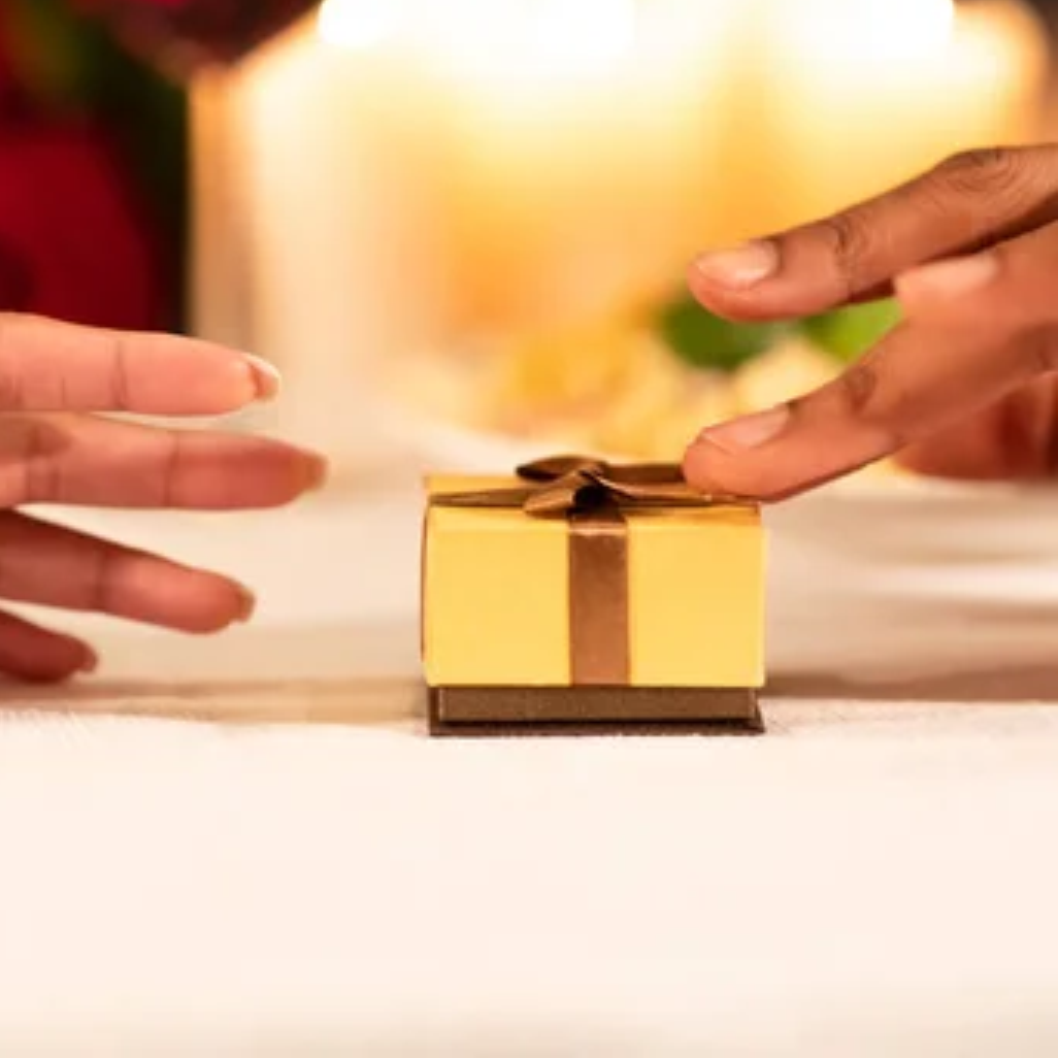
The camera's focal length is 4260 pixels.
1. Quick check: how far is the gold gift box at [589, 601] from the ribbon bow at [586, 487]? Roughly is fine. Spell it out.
one inch
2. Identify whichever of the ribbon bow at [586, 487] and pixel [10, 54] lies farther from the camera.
pixel [10, 54]
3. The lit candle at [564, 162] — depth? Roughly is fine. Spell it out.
forty-four inches
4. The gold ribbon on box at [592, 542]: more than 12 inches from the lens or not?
yes
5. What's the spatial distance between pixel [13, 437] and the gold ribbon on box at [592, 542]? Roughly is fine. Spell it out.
five inches
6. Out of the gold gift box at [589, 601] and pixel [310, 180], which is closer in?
the gold gift box at [589, 601]
